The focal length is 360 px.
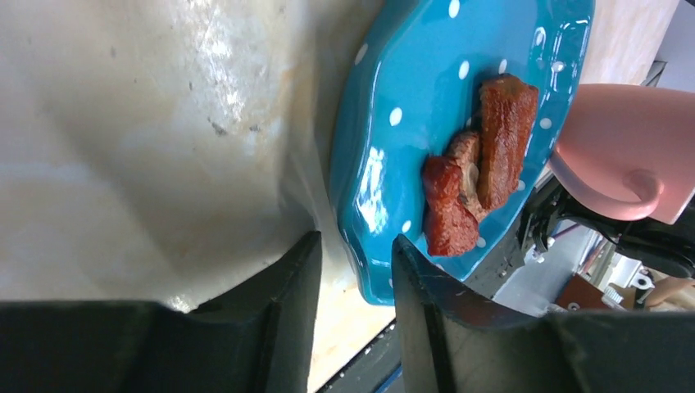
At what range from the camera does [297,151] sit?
0.414 ft

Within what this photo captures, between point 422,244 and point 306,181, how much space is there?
0.298 ft

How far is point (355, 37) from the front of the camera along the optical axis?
0.123 meters

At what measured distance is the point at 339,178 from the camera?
12.7 cm

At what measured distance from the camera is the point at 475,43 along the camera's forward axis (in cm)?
15.7

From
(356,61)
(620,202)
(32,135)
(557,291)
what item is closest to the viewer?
(32,135)

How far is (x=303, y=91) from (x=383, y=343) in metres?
0.194

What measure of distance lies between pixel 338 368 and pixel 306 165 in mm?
147

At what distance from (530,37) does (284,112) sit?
0.497ft

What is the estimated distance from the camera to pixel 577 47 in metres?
0.204

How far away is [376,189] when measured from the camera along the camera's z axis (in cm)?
15.1

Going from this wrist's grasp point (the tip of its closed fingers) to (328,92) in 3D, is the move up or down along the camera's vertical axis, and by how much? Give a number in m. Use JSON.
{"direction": "up", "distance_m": 0.056}

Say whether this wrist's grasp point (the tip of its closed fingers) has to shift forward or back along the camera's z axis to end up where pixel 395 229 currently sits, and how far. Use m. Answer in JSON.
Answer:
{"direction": "forward", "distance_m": 0.025}

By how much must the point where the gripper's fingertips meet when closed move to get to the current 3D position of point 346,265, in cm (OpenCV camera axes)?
(-0.4, 1.5, 2.9)

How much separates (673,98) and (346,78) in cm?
22.2

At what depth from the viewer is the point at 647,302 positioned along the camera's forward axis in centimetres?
115.8

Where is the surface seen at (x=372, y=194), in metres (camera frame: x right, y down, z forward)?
(0.008, -0.001, 0.150)

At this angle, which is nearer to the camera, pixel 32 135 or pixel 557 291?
pixel 32 135

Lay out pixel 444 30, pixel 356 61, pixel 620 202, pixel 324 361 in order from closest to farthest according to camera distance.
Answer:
1. pixel 356 61
2. pixel 444 30
3. pixel 324 361
4. pixel 620 202

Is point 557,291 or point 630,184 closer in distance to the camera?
point 630,184

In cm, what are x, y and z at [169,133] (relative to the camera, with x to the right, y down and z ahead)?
(-4.9, -1.7, 9.4)

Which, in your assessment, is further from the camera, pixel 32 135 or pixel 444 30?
pixel 444 30

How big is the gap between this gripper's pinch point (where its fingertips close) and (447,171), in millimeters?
53

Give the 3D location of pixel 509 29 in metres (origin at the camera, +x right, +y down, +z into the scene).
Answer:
(0.076, -0.082, 0.172)

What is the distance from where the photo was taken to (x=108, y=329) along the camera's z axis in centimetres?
3.2

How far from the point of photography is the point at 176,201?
0.104 metres

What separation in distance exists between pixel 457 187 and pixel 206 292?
114 mm
